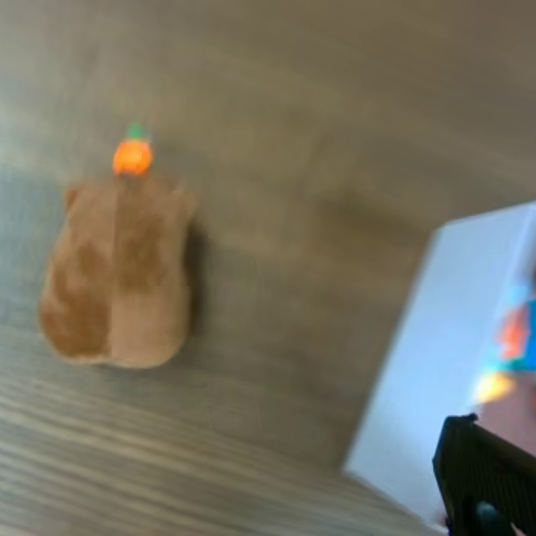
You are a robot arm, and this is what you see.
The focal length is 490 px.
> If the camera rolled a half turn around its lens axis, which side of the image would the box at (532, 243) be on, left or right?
left
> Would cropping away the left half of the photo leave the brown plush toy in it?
no
